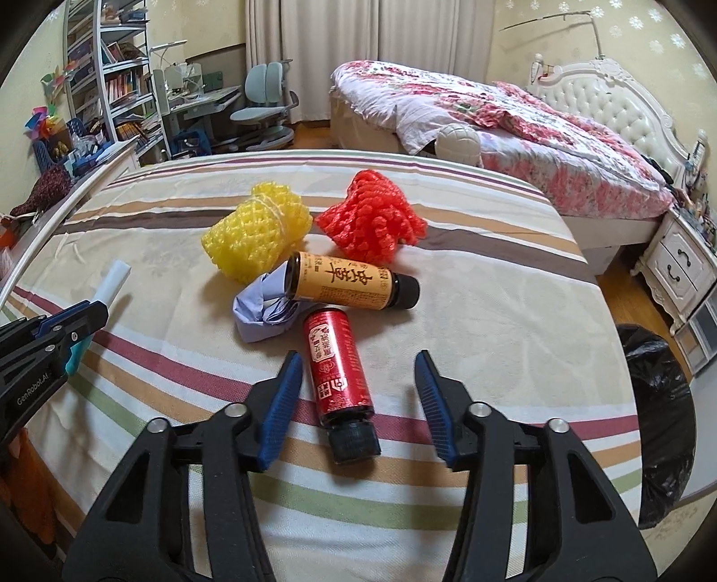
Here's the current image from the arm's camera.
Prompt: Guess how far point (496, 405) is from the lens. Use cm.
Response: The camera sees point (496, 405) at a depth of 11.7 cm.

Prompt: Not the pixel distance, the real one: how far is point (412, 447) from point (164, 320)? Use cm.
Response: The actual distance between point (412, 447) and point (164, 320) is close to 16.2 cm.

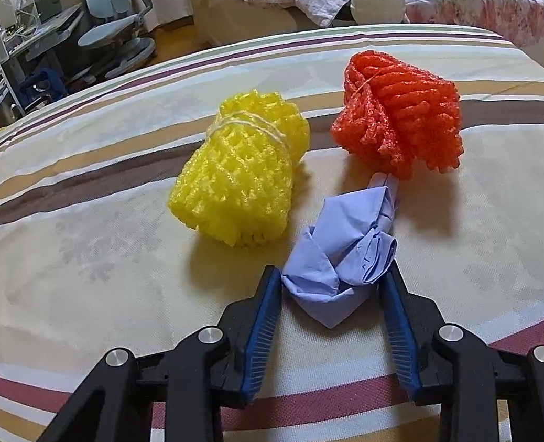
Prompt: Guess how far point (238, 20) is from the lens. Use cm.
Response: The camera sees point (238, 20) at a depth of 108.0 cm.

Prompt: Not the pixel distance, the real one: how far is point (296, 103) from point (406, 156)? Use cm.
Response: The actual distance between point (296, 103) and point (406, 156) is close to 10.3 cm.

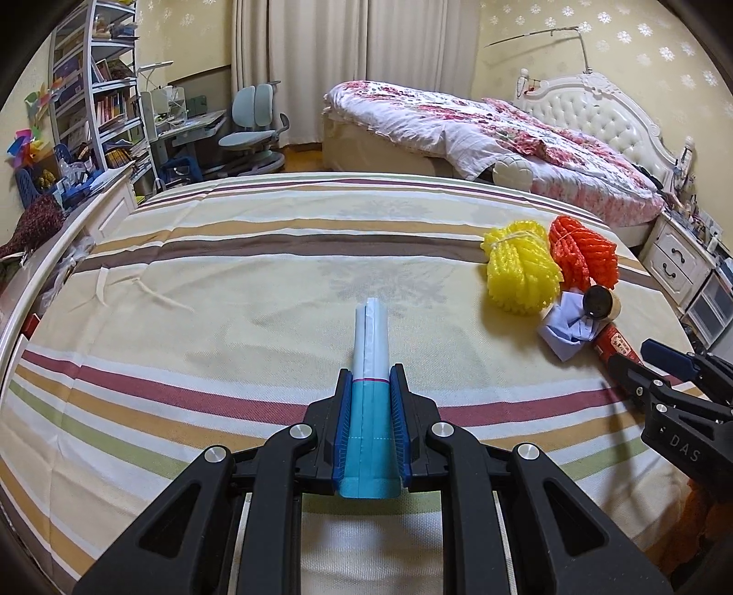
Prompt: Guess how far point (495, 468) is from the lens. Use cm.
Response: The camera sees point (495, 468) at a depth of 6.4 cm.

Prompt: Not the pixel distance, the real one: how far is point (359, 520) from point (270, 311)? Use cm.
Response: The actual distance between point (359, 520) and point (270, 311) is close to 12.9 cm.

